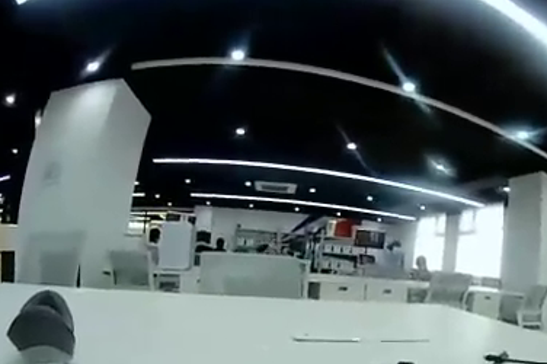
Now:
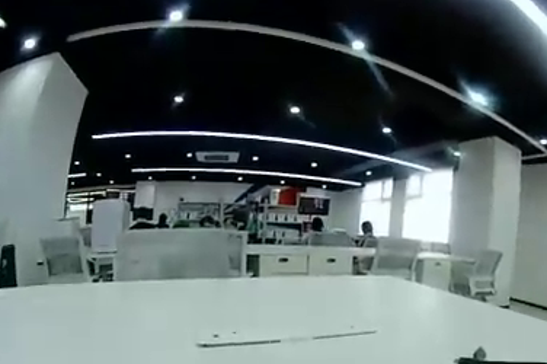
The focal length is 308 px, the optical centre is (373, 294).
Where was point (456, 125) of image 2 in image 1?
[504, 162]
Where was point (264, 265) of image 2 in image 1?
[324, 292]
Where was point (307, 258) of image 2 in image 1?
[365, 288]
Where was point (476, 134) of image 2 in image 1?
[524, 170]
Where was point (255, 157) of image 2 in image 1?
[312, 189]
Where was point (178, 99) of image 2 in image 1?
[239, 131]
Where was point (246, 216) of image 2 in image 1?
[303, 246]
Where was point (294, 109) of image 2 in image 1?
[350, 146]
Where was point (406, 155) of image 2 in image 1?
[458, 190]
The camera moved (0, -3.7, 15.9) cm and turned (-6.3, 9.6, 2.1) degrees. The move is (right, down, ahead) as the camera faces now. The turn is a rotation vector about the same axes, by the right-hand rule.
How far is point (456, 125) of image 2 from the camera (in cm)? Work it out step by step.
In image 1: (504, 162)
Lens distortion: too large to triangulate
Depth ≈ 388.5 cm
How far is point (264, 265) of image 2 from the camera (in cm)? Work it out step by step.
In image 1: (324, 292)
Lens distortion: too large to triangulate
Depth ≈ 221.2 cm
